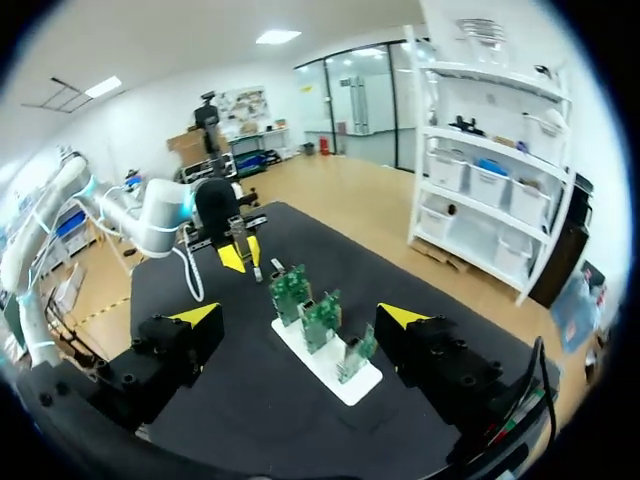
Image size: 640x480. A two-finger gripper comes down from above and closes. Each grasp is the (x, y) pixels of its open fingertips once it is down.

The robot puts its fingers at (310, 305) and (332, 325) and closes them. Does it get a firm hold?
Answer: Yes

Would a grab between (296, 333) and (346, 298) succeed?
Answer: Yes

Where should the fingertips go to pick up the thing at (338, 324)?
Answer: [[297, 326], [342, 300]]

